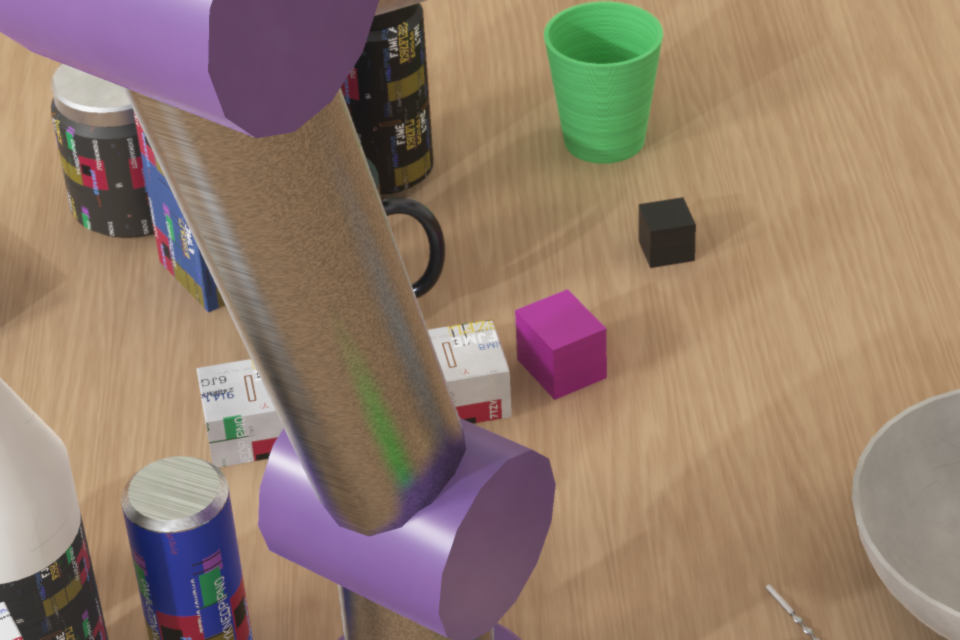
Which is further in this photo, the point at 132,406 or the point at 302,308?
the point at 132,406

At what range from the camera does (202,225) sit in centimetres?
83.8

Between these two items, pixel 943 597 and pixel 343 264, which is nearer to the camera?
pixel 343 264

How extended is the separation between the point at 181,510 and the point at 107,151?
0.404m

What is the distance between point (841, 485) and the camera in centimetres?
128.1

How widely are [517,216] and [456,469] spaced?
0.511 m

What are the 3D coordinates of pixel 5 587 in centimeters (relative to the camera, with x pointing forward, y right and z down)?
(104.4, -22.0, 12.4)

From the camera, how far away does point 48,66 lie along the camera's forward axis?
1.650 metres

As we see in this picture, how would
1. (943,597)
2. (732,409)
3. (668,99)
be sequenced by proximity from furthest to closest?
(668,99) > (732,409) > (943,597)

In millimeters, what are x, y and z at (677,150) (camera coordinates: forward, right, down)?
(1536, 135, -116)

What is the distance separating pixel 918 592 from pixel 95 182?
0.613 m

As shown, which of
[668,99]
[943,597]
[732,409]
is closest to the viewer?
[943,597]

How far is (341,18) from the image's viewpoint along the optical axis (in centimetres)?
77.0

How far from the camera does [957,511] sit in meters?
1.246

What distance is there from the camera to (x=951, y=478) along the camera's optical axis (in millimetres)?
1250

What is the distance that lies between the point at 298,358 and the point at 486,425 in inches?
17.63

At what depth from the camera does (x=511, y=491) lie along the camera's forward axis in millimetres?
1013

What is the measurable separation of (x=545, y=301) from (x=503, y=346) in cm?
4.8

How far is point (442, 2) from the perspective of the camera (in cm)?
169.4

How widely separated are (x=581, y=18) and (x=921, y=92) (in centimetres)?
25.0

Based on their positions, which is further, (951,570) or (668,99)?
(668,99)

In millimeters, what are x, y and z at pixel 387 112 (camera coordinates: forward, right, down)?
(1463, -60, -135)

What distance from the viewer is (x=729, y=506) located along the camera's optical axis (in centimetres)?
127.2
